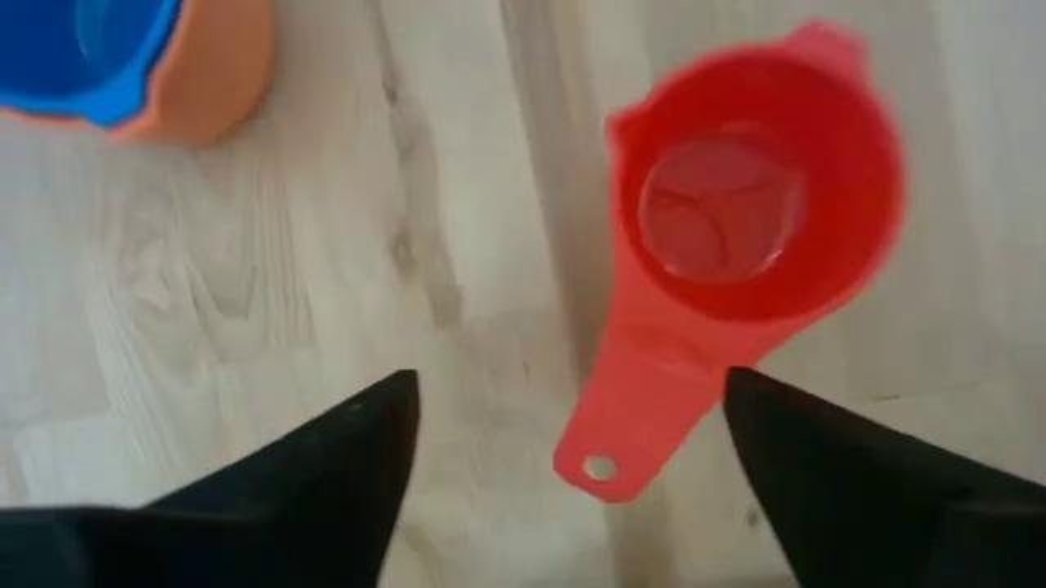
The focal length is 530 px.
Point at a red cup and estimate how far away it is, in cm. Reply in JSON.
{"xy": [757, 206], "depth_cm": 17.4}
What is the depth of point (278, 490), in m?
0.06
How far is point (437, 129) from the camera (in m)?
0.19
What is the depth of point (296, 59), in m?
0.19
